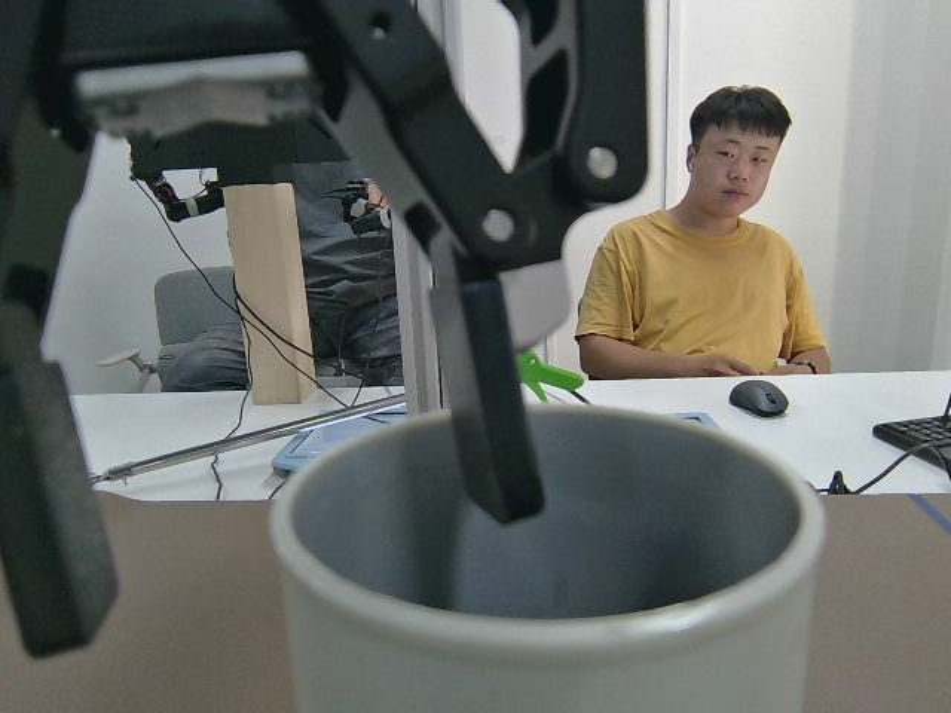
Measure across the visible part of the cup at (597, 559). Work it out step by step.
True span ~ 7.8 cm
Edges: (280, 559), (816, 559)
Span in the image = 816 - 280 = 536 px
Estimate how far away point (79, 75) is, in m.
0.108
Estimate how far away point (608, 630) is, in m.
0.079
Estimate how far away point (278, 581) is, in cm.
51.6
